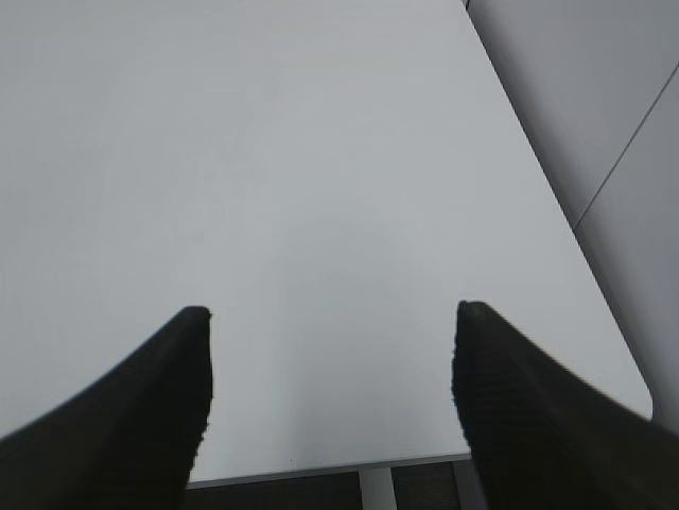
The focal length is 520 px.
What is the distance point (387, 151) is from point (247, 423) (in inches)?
11.20

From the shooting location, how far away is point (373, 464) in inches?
13.26

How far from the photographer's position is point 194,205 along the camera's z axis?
455 millimetres

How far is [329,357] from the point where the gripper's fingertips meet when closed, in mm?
262

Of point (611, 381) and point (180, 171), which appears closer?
point (611, 381)

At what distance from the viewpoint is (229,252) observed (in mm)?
427

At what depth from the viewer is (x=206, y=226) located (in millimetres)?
442

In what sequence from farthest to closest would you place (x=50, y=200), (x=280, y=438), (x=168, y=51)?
(x=168, y=51)
(x=50, y=200)
(x=280, y=438)

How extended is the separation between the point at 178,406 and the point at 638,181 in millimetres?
406

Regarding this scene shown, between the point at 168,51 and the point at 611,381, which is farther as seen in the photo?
the point at 168,51

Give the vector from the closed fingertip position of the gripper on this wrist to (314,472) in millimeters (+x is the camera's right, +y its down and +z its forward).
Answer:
(-16, 124, 210)

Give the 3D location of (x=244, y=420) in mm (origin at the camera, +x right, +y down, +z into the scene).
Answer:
(-64, 122, 346)

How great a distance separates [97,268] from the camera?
412 mm

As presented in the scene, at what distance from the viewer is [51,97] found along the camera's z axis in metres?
0.533

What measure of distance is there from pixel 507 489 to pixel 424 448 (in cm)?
26.7

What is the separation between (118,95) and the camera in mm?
540

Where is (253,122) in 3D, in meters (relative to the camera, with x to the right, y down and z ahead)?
(-0.090, -0.114, 0.525)

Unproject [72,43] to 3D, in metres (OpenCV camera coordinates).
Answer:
(-0.303, -0.216, 0.590)

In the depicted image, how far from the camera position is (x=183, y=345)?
97 millimetres

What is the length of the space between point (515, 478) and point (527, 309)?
341 millimetres

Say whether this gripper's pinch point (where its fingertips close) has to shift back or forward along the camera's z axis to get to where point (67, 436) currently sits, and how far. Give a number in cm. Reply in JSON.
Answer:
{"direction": "back", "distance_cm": 5.1}

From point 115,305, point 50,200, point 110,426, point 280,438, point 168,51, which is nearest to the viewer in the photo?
point 110,426

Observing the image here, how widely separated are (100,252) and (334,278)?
19.0 centimetres

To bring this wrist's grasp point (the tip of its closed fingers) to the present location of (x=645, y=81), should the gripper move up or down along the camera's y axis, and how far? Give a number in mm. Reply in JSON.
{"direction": "up", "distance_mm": 138}

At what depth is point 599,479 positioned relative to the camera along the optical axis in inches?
2.39

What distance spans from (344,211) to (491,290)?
0.462ft

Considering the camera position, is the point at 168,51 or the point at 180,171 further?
the point at 168,51
